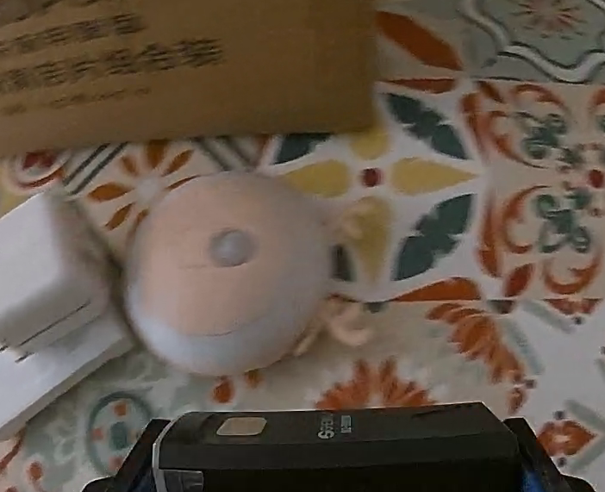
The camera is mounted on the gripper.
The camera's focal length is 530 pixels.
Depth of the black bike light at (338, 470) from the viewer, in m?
0.090 m.
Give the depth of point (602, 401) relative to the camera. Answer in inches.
6.2 in.
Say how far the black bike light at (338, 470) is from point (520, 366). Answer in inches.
4.0 in.
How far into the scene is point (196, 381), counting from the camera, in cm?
18.2 cm.
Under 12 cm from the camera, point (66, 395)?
No.
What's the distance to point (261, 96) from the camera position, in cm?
18.6 cm.
